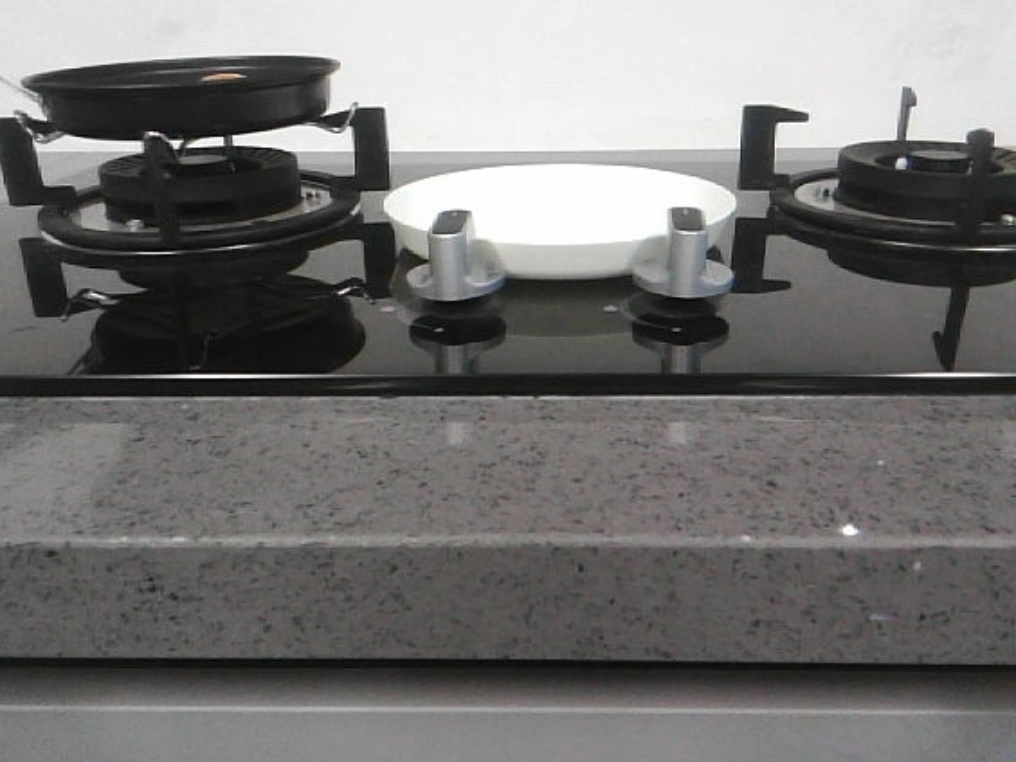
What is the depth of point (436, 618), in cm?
24.2
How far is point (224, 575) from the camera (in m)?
0.238
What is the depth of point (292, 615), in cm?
24.2
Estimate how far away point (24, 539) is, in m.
0.236
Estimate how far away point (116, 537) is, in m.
0.236
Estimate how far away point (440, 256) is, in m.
0.345
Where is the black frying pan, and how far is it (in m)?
(148, 96), 0.429 m
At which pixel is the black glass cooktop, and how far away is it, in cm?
(516, 274), 39.7 cm
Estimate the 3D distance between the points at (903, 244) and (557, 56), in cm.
40.9
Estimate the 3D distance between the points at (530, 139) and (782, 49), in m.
0.228
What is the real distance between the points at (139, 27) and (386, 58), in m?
0.213
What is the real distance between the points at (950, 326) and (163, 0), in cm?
76.9
